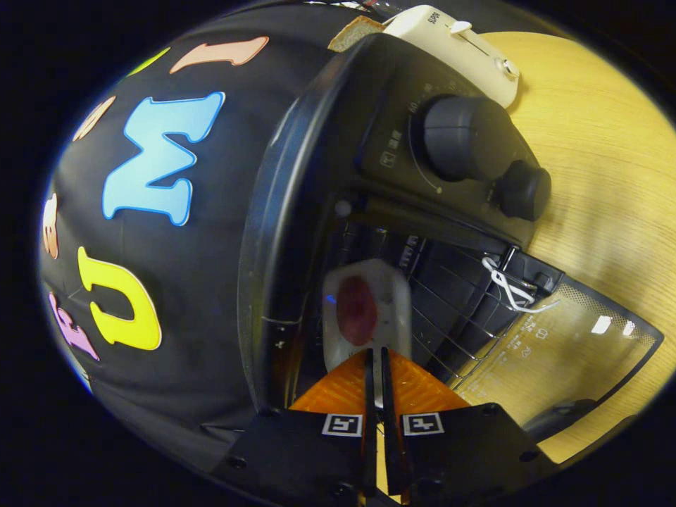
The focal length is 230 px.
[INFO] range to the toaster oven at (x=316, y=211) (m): 0.06
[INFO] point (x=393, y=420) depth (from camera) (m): 0.06
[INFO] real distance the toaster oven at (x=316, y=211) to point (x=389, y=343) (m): 0.12
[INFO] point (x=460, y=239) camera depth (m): 0.09
